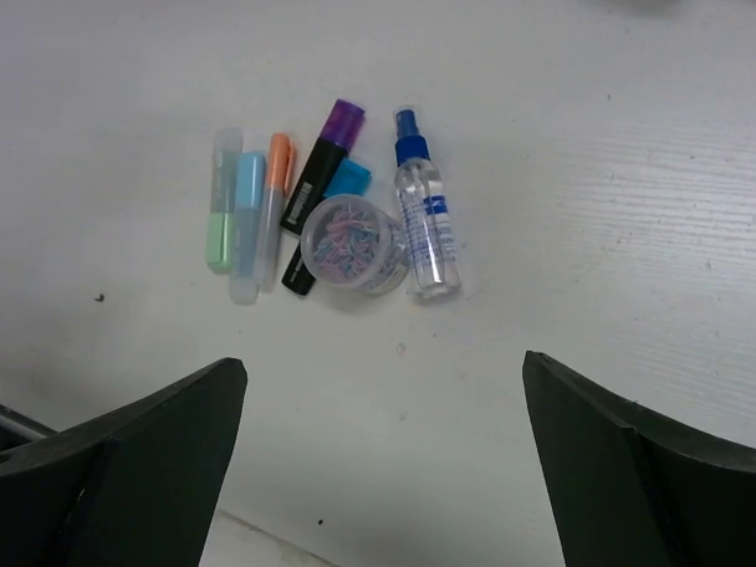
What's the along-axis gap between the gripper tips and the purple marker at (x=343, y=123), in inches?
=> 9.9 in
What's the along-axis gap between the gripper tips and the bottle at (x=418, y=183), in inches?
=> 7.6 in
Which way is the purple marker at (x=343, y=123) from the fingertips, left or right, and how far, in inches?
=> left 1.4 in
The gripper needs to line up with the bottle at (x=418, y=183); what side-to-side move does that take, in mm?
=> right 18 mm
